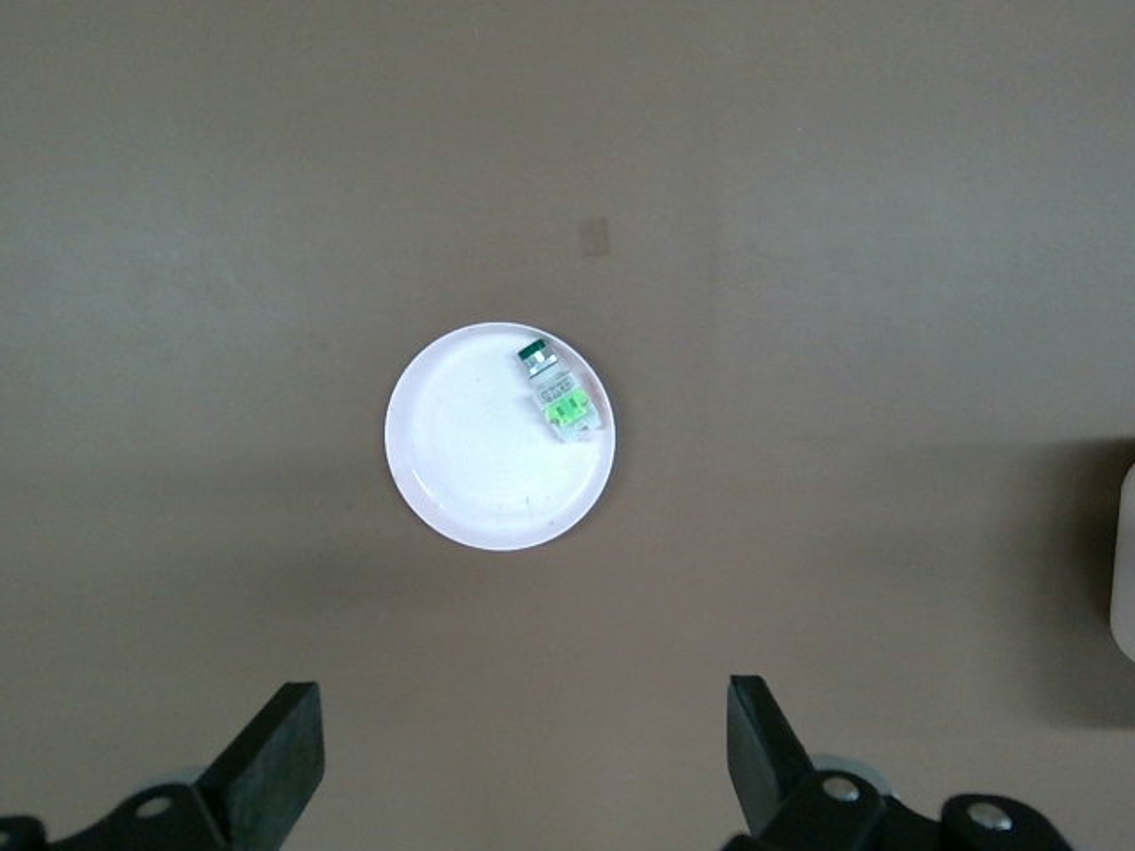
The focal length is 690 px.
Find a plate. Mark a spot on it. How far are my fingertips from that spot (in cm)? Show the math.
Where the fingertips would meet: at (529, 693), depth ~ 16.4 cm
Plate: at (479, 461), depth ~ 56.9 cm
Forward = object depth - fingertip depth = 56.9 - 16.4 = 40.5 cm
Right of the fingertips ~ -6.7 cm
Down from the fingertips ~ -3.9 cm
Straight-line distance = sqrt(forward**2 + right**2 + down**2) = sqrt(40.5**2 + (-6.7)**2 + (-3.9)**2) = 41.2 cm
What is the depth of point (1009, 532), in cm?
57.8
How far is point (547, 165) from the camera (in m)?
0.540
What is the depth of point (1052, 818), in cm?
61.0
